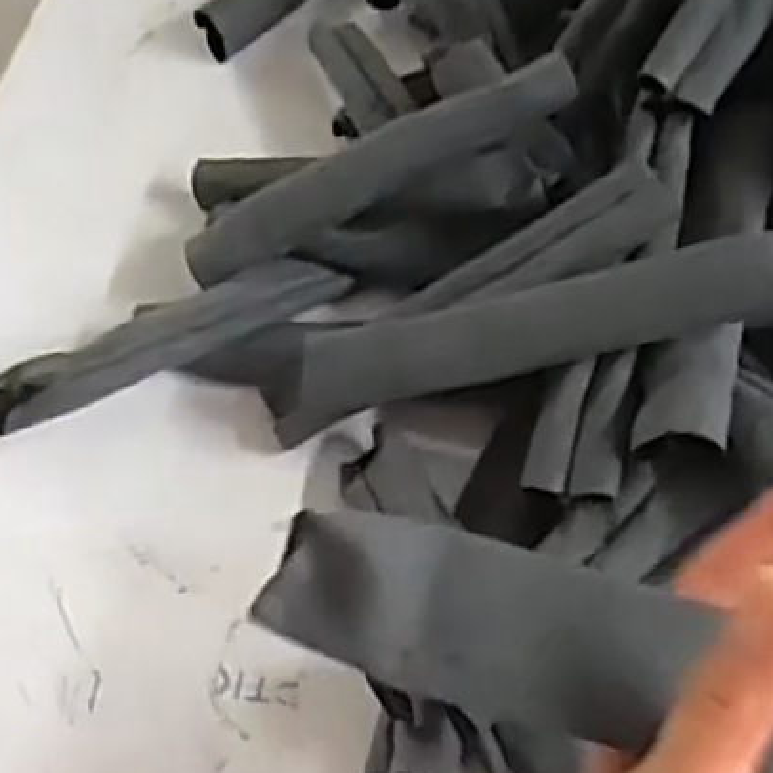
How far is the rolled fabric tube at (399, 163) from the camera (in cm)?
54.9
